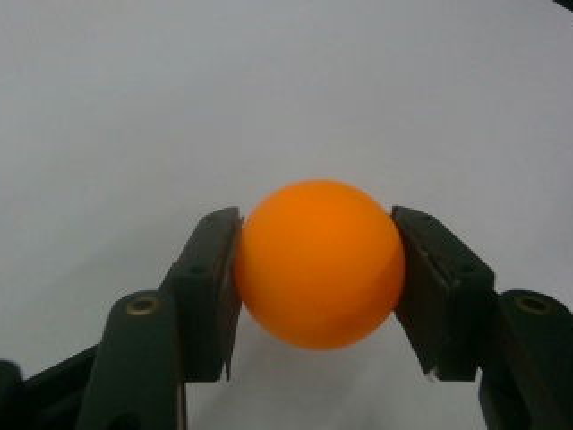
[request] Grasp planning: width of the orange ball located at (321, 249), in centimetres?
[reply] 3.3 cm.
